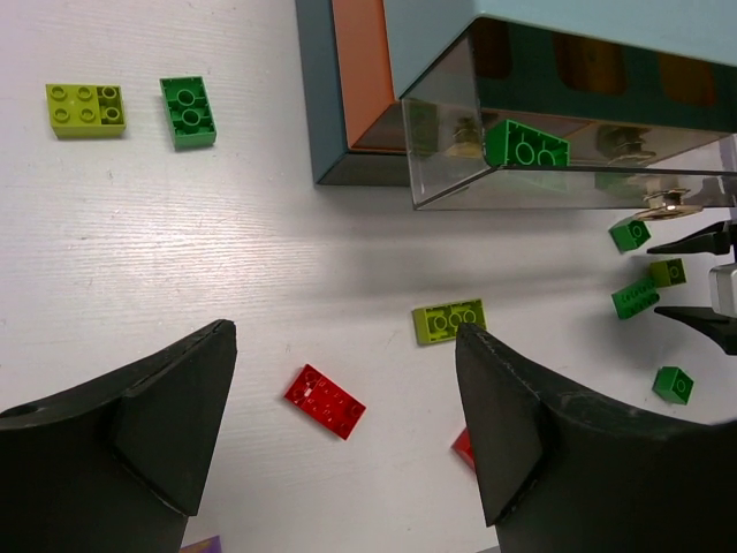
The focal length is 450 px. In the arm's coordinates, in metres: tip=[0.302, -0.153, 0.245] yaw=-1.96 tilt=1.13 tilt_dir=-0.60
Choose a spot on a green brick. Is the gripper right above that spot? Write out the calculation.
Green brick: pixel (83, 110)
Spot straight below the gripper: (234, 353)
Error right in the image: about -0.121 m
Error up in the image: about 0.168 m
Image right, in the arm's axes = (cos(yaw), sin(yaw)) = (cos(-1.96), sin(-1.96)) = (-0.379, -0.925)
Image up, in the arm's axes = (-sin(yaw), cos(yaw)) = (0.925, -0.379)
Move = error right * image right + error up * image up = -0.121 * (-0.379, -0.925) + 0.168 * (0.925, -0.379) = (0.201, 0.048) m
Goal = tip + move = (0.302, -0.153) + (0.201, 0.048) = (0.503, -0.105) m
Length of the move = sqrt(0.201^2 + 0.048^2) = 0.207 m
Lined up (within 0.02 m)? 0.207 >= 0.02, so no
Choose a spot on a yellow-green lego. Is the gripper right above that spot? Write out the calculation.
Yellow-green lego: pixel (435, 323)
Spot straight below the gripper: (234, 353)
Error right in the image: about 0.177 m
Error up in the image: about 0.032 m
Image right, in the arm's axes = (cos(yaw), sin(yaw)) = (cos(-1.96), sin(-1.96)) = (-0.379, -0.925)
Image up, in the arm's axes = (-sin(yaw), cos(yaw)) = (0.925, -0.379)
Move = error right * image right + error up * image up = 0.177 * (-0.379, -0.925) + 0.032 * (0.925, -0.379) = (-0.037, -0.176) m
Goal = tip + move = (0.302, -0.153) + (-0.037, -0.176) = (0.265, -0.329) m
Length of the move = sqrt((-0.037)^2 + (-0.176)^2) = 0.180 m
Lined up (within 0.02 m)? 0.180 >= 0.02, so no
